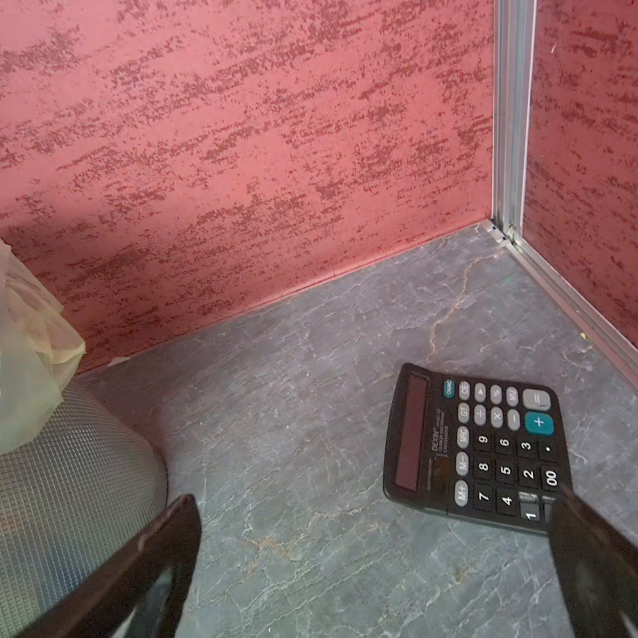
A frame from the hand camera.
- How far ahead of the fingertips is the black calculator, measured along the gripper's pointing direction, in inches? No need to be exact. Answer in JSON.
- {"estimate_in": 6}
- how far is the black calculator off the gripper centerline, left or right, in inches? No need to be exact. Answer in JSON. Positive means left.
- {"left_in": -4}
